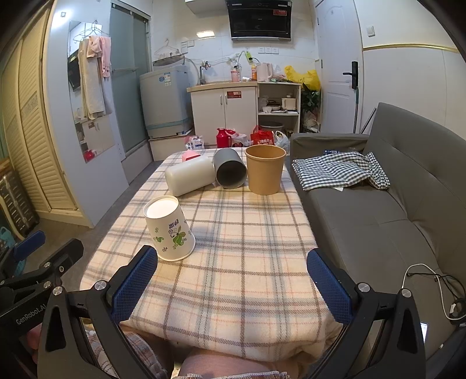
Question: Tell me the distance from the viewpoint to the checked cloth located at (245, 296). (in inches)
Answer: 7.9 inches

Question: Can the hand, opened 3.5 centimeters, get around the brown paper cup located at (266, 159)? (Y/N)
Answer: N

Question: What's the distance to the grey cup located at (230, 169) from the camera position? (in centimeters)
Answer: 44.9 centimeters

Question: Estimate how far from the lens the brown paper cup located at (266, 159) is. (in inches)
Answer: 13.1 inches

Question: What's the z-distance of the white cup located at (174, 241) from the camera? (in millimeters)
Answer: 237 millimeters

